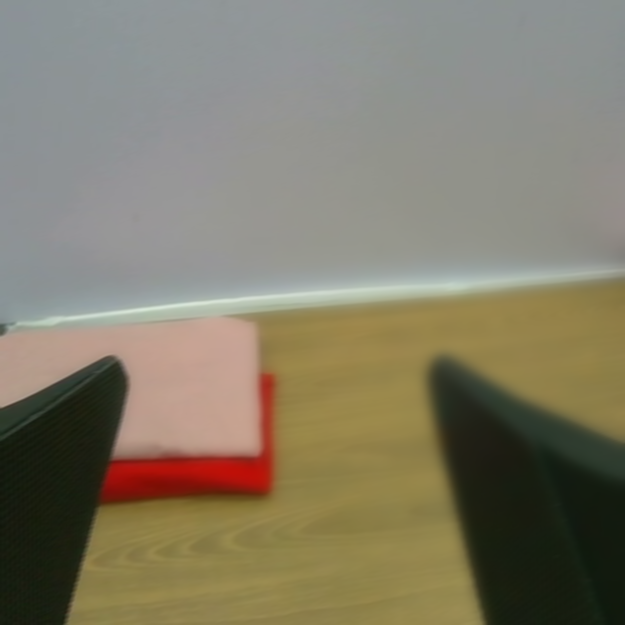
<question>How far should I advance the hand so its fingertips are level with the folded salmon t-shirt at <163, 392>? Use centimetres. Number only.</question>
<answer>18.8</answer>
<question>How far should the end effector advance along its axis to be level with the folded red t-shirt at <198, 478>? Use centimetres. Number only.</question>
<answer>10.0</answer>
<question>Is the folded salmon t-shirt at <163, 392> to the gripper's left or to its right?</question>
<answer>left</answer>
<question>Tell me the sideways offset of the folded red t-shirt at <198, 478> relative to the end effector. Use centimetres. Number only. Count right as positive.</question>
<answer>-7.9</answer>
